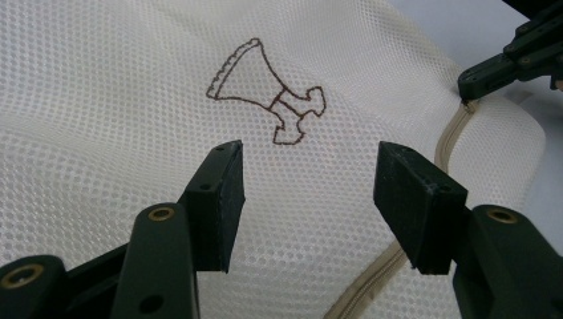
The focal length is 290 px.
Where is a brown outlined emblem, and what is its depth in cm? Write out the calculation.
Location: (247, 81)
Edges: (226, 62), (301, 120)
Span in the image = √((301 − 226)² + (120 − 62)²) = 95 px
True span ≈ 6.6 cm
Depth = focal length × true span ÷ span in the image = 290 × 6.6 ÷ 95 = 20.1 cm
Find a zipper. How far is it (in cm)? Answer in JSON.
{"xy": [364, 289], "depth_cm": 15.0}
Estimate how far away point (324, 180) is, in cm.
17.8
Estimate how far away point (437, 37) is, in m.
0.312
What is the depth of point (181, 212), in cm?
7.2
